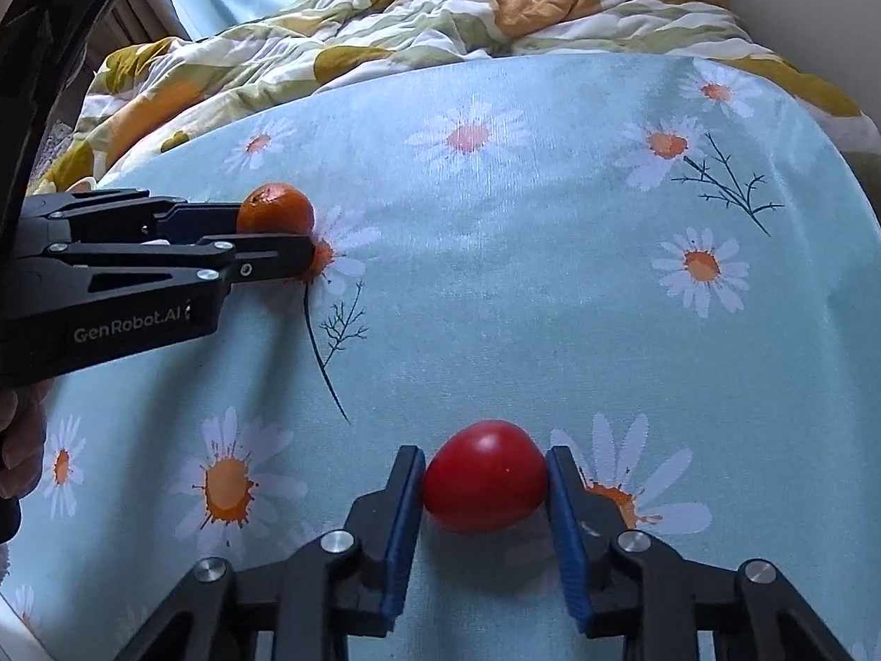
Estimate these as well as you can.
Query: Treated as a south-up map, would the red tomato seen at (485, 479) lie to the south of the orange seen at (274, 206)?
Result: No
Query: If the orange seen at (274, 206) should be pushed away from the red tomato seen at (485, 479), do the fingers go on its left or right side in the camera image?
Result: Right
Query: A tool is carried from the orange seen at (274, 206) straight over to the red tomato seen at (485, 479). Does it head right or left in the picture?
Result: Right
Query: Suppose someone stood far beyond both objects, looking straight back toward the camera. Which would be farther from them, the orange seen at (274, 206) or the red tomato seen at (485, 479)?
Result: The red tomato
